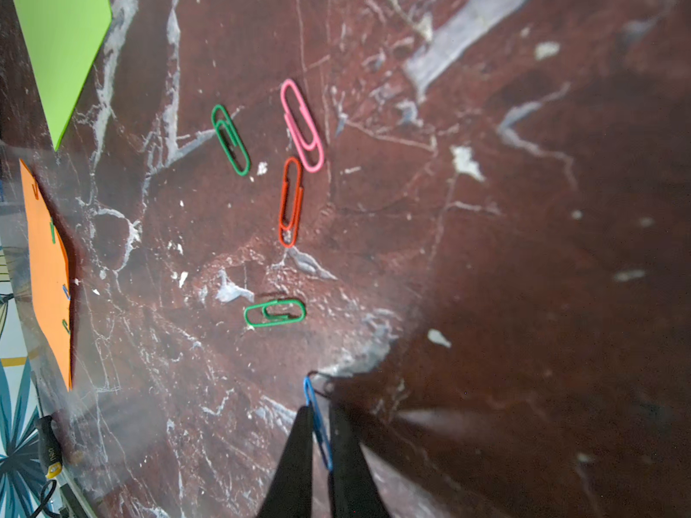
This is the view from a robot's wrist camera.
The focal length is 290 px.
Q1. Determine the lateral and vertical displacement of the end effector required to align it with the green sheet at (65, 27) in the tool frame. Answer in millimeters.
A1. 164 millimeters to the left, then 126 millimeters up

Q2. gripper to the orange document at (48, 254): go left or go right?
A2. left

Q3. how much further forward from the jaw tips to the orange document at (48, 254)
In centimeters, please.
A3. around 20.9 centimeters

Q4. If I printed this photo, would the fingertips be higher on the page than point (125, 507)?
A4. yes

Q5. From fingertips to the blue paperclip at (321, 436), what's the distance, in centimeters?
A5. around 1.4 centimeters

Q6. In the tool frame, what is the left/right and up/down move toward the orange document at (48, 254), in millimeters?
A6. 287 millimeters to the left, then 48 millimeters down

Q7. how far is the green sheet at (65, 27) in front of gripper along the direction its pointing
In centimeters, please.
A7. around 16.3 centimeters

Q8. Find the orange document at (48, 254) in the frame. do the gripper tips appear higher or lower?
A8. lower

